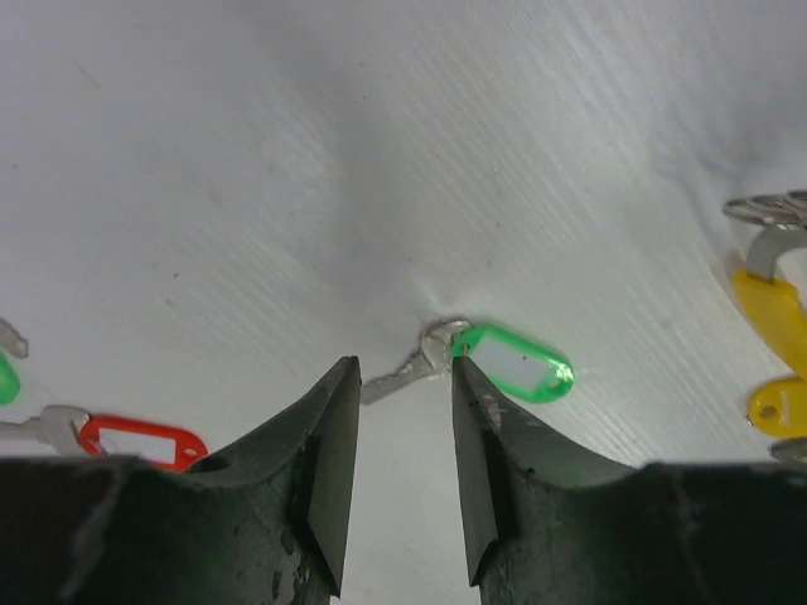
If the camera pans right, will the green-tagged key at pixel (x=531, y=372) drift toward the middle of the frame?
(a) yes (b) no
(a) yes
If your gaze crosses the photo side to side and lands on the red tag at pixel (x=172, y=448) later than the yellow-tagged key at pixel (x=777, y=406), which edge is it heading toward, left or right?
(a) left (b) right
(a) left
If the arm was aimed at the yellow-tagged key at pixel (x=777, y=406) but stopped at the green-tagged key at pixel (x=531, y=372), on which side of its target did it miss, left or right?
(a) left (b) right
(a) left
